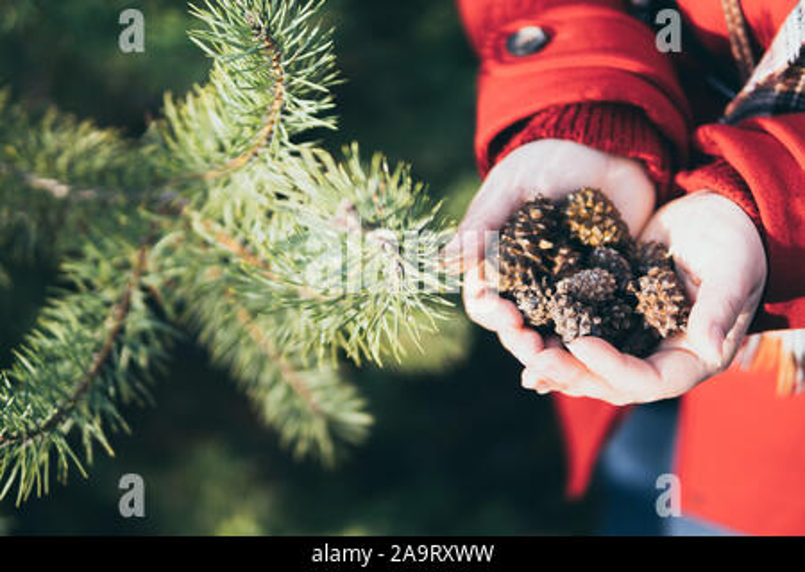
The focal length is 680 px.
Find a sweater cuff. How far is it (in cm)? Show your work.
Position in the image: (594, 134)
Opposite edges: (498, 136), (668, 145)
Size in the image = √((668 − 498)² + (145 − 136)²) = 170 px
True size ≈ 9.4 cm
Distance from the camera = focal length × true size ÷ size in the image = 680 × 9.4 ÷ 170 = 37.6 cm
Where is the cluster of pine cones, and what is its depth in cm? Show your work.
Position in the image: (589, 274)
Opposite edges: (503, 229), (684, 326)
Size in the image = √((684 − 503)² + (326 − 229)²) = 205 px
True size ≈ 10.0 cm
Distance from the camera = focal length × true size ÷ size in the image = 680 × 10.0 ÷ 205 = 33.2 cm
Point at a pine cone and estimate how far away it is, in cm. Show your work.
Position in the image: (530, 238)
Opposite edges: (510, 276), (548, 201)
Size in the image = √((548 − 510)² + (276 − 201)²) = 84 px
True size ≈ 4.1 cm
Distance from the camera = focal length × true size ÷ size in the image = 680 × 4.1 ÷ 84 = 33.2 cm
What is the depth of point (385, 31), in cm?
53.9
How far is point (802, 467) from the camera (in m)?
0.464
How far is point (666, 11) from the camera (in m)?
0.407
